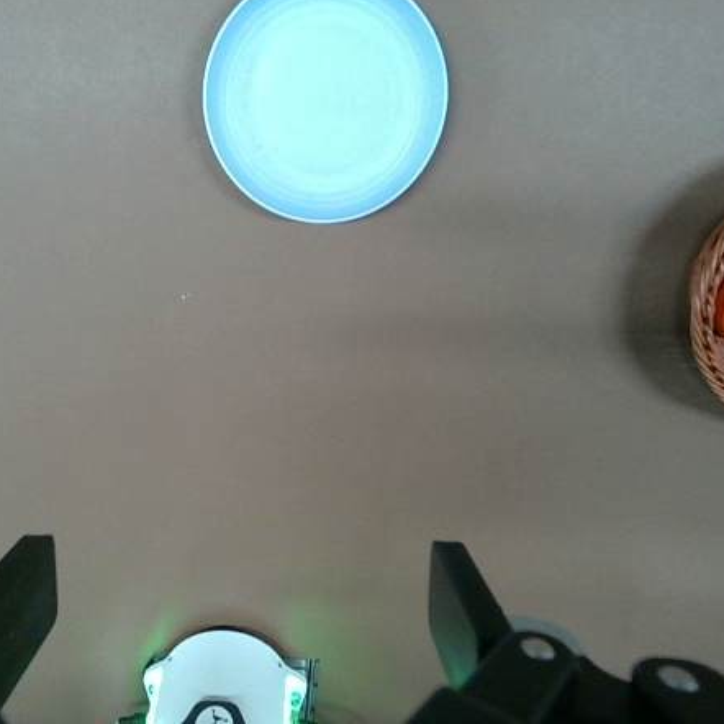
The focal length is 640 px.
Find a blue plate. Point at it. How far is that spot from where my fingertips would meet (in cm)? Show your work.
Where the fingertips would meet: at (243, 577), depth ≈ 16.4 cm
Blue plate: at (328, 84), depth ≈ 52.6 cm
Forward = object depth − fingertip depth = 52.6 − 16.4 = 36.2 cm
Right of the fingertips ≈ 4.8 cm
Down from the fingertips ≈ -27.3 cm
Distance = √(forward² + right² + down²) = √(36.2² + 4.8² + (-27.3)²) = 45.6 cm
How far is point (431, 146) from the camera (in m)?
0.524
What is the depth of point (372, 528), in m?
0.672
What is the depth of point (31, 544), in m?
0.141
